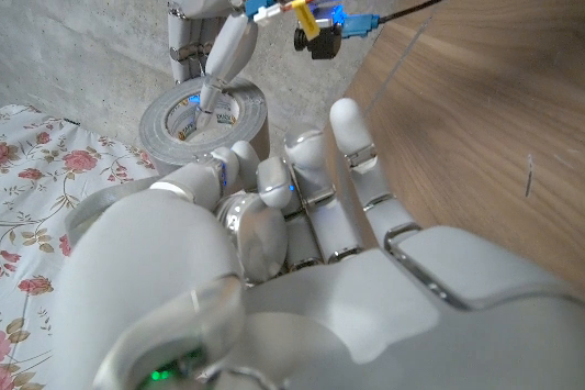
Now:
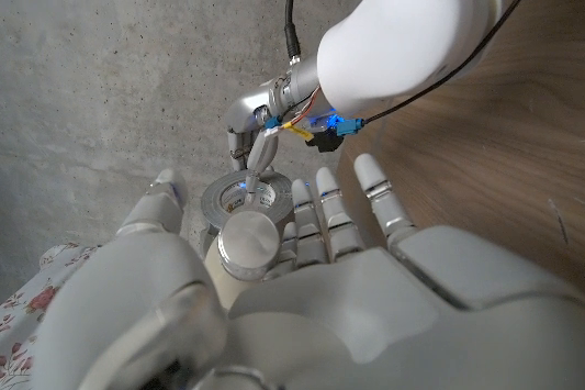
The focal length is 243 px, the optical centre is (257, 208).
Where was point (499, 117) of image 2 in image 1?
[517, 66]
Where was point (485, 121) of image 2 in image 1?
[501, 70]
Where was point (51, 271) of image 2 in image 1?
[6, 128]
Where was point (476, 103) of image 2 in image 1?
[499, 50]
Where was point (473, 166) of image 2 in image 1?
[470, 118]
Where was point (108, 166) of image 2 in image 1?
[85, 29]
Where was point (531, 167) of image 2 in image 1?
[526, 121]
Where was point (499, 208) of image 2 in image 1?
[478, 160]
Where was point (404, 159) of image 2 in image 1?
[404, 108]
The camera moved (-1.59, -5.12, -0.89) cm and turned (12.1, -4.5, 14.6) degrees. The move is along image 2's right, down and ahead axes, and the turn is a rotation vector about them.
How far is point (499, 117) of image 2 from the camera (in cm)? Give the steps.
Same point in image 1: (517, 66)
Lens distortion: small, but non-square pixels can throw off triangulation
Estimated depth ≈ 25.8 cm
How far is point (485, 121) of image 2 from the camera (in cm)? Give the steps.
Same point in image 1: (501, 70)
Lens distortion: small, but non-square pixels can throw off triangulation
Estimated depth ≈ 27.5 cm
